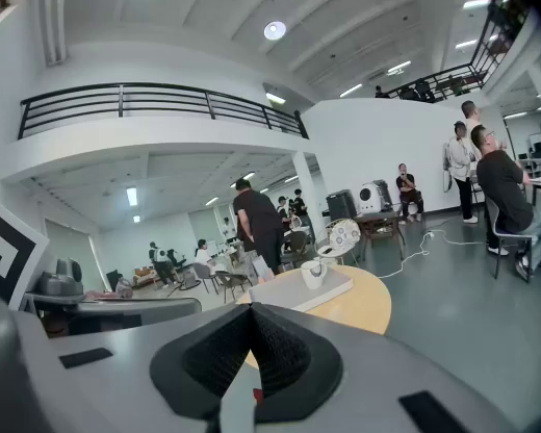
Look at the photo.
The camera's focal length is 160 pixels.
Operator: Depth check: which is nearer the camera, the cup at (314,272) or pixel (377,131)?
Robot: Should be the cup at (314,272).
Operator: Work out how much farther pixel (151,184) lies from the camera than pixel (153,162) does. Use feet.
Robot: Close to 2.1 ft.
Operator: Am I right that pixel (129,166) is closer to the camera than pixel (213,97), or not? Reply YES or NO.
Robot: YES
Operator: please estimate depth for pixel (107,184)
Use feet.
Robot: Depth: 6.7 ft.
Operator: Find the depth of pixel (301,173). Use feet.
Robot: Somewhere near 12.9 ft.
